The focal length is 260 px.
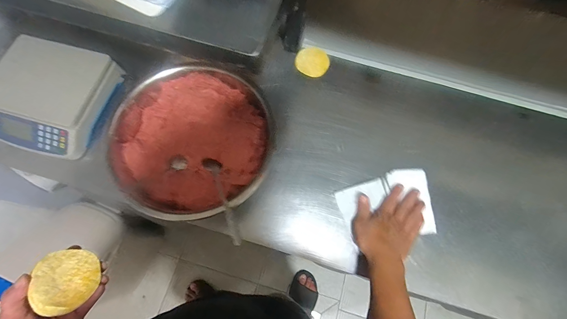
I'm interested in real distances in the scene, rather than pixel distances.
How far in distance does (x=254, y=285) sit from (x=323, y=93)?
99.3cm

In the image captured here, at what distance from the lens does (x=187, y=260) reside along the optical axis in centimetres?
123.3

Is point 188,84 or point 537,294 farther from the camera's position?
point 537,294

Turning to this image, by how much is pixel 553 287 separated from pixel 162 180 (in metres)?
0.84

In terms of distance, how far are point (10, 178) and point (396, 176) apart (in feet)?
3.36

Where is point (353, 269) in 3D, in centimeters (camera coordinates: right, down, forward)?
(13.5, 21.4, 50.0)

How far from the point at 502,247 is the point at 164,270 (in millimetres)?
1259

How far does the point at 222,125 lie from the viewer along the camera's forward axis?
43.9cm

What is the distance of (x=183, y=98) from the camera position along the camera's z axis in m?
0.44

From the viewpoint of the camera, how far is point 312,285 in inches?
47.41

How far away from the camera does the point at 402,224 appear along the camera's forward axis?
1.639 ft

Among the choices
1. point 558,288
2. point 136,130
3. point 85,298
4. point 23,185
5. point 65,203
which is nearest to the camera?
point 85,298

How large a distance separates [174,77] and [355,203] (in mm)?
438

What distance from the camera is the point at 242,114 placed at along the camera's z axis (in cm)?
46.1

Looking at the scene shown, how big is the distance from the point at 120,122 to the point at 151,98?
73 millimetres

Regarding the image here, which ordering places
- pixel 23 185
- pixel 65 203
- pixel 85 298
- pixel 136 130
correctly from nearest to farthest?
pixel 85 298
pixel 136 130
pixel 23 185
pixel 65 203

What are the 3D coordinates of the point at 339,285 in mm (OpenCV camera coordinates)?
(267, 594, 1218)

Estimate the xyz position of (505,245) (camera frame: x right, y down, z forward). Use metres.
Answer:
(0.452, 0.174, 0.524)

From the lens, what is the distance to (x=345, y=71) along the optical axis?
2.097ft

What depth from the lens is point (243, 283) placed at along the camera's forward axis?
1223 millimetres

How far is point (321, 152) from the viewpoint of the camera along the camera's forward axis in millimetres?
577

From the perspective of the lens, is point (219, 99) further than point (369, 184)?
No

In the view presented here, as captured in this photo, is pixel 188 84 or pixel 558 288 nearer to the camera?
pixel 188 84
